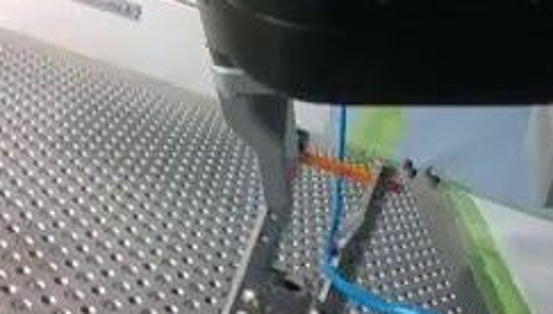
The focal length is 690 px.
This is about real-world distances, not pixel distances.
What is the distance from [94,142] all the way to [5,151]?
0.082m

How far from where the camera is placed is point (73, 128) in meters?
0.609

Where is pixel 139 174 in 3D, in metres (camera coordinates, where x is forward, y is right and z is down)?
(0.562, -0.106, 0.013)

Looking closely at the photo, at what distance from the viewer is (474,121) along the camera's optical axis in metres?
1.015

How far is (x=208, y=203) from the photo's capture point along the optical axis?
0.552 m

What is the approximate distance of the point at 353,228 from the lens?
190mm

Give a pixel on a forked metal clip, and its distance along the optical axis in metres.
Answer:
(265, 308), 0.197 metres

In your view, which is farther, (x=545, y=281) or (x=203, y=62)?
(x=203, y=62)

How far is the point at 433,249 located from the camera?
60.7cm

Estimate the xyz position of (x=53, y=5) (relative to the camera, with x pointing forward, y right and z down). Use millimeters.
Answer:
(1289, -390, -268)

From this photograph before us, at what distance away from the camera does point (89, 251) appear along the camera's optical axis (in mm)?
430

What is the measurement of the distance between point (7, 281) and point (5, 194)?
10.3cm

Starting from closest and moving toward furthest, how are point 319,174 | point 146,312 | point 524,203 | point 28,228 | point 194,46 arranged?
point 146,312, point 28,228, point 319,174, point 524,203, point 194,46

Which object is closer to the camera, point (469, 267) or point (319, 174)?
point (469, 267)

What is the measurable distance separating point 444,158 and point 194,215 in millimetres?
499

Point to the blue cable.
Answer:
[335,208]

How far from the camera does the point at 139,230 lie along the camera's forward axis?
47.2 centimetres

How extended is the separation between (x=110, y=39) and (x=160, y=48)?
0.088 metres

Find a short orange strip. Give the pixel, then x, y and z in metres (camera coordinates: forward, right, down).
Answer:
(333,164), at (0.186, 0.015, 0.002)

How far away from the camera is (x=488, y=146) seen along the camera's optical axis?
979mm
